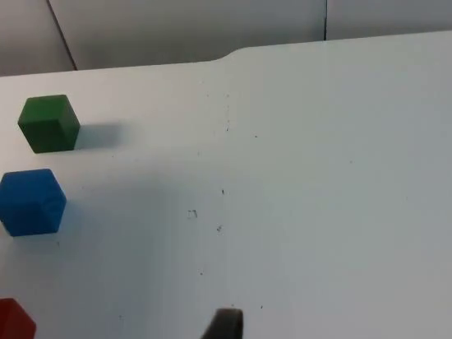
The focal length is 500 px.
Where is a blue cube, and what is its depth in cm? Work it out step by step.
Pixel: (32, 202)
Endpoints: (30, 170), (35, 235)
Apparent size = √((35 - 30)² + (235 - 170)²) = 65 px
Real size ≈ 7.1 cm
Depth = focal length × real size / apparent size = 500 × 7.1 / 65 = 54.6 cm
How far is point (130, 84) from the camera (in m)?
0.737
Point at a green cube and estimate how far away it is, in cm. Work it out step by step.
Pixel: (49, 123)
Endpoints: (19, 126), (78, 121)
Apparent size = √((78 - 19)² + (126 - 121)²) = 59 px
Real size ≈ 7.2 cm
Depth = focal length × real size / apparent size = 500 × 7.2 / 59 = 61.0 cm
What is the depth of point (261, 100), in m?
0.692
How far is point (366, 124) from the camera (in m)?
0.643
